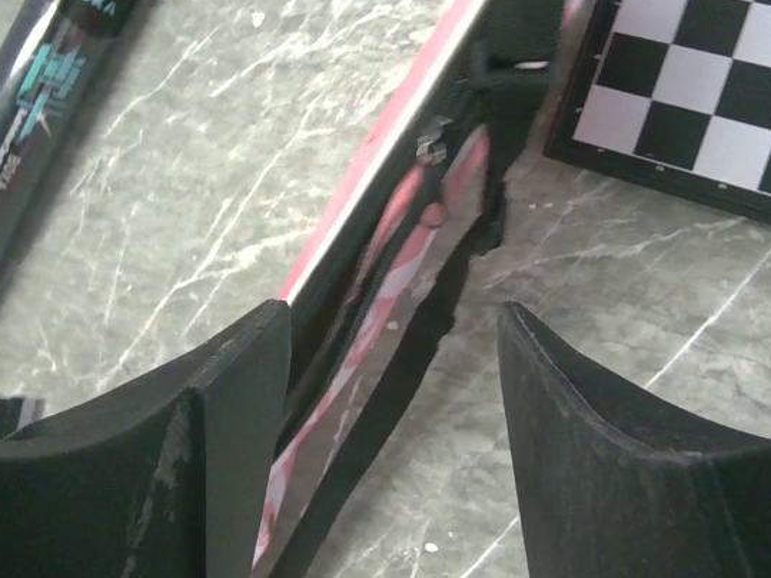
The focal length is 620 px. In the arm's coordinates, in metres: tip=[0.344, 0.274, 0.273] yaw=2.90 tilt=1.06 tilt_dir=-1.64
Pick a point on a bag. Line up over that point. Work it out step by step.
Bag: pixel (396, 252)
Where the gripper would land: (527, 328)
Error right in the image ≈ -0.013 m
Error up in the image ≈ 0.019 m
Image right, in the arm's axes = (cos(yaw), sin(yaw)) = (cos(2.90), sin(2.90)) = (-0.971, 0.239)
Image up, in the arm's axes = (-sin(yaw), cos(yaw)) = (-0.239, -0.971)
Move = error right * image right + error up * image up = -0.013 * (-0.971, 0.239) + 0.019 * (-0.239, -0.971) = (0.008, -0.022) m
Target = tip + move = (0.344, 0.274) + (0.008, -0.022) = (0.352, 0.252) m
Distance to move = sqrt(0.008^2 + (-0.022)^2) = 0.023 m
Lined up before the move (within 0.02 m)? 0.023 >= 0.02, so no
